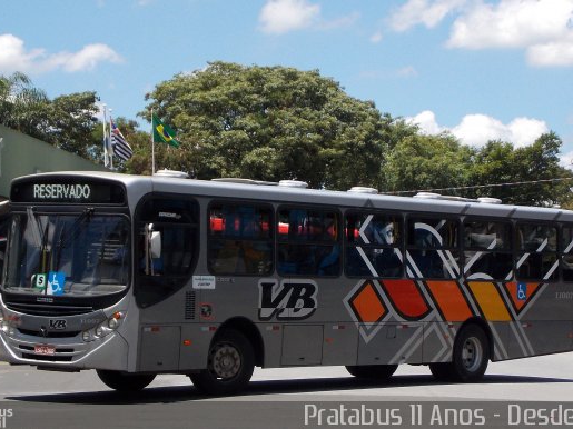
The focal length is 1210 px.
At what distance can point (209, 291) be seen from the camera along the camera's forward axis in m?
16.4

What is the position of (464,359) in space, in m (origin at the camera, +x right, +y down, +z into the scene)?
(3.02, 2.47, 20.53)

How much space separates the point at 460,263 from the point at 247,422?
27.2 ft

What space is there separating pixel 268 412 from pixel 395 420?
157 centimetres

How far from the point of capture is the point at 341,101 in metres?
64.4

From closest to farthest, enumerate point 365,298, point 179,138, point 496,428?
point 496,428, point 365,298, point 179,138

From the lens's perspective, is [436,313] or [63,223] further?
[436,313]

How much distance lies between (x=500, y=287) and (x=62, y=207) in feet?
28.1

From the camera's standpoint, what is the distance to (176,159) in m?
60.1

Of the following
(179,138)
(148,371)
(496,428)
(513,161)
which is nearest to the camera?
(496,428)

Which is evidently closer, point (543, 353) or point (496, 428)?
point (496, 428)

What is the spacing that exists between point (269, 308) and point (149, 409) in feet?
10.9

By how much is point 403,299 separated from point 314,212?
2436 mm

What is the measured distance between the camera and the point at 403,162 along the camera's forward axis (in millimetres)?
79927

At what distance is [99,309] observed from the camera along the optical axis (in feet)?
49.8

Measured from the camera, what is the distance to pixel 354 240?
1870 centimetres

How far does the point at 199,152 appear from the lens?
60.4 meters

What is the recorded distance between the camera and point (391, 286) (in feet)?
63.2

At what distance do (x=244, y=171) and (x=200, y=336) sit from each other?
44017 millimetres

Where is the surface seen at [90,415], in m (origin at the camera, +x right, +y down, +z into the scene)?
(-2.19, 2.25, 13.54)

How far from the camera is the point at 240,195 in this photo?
1703 cm

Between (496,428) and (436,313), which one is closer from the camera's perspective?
(496,428)

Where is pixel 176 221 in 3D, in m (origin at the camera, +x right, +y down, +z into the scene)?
(-1.47, 0.10, 16.10)
